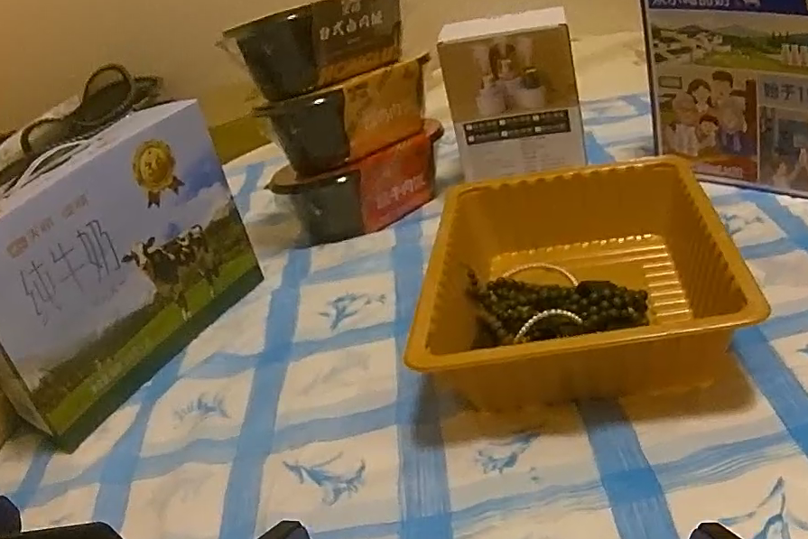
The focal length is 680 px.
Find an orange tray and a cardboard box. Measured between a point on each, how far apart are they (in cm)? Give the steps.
Orange tray: at (634, 224), depth: about 58.5 cm
Cardboard box: at (508, 69), depth: about 63.1 cm
Difference in the image plane: about 20.5 cm
Depth difference = 63.1 - 58.5 = 4.6 cm
Straight-line distance = sqrt(difference in the image plane^2 + depth difference^2) = sqrt(20.5^2 + 4.6^2) = 21.0 cm
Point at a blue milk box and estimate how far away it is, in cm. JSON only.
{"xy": [82, 277], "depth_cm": 47.8}
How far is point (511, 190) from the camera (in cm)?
58.7
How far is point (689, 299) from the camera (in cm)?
49.5
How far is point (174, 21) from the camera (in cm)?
119.4
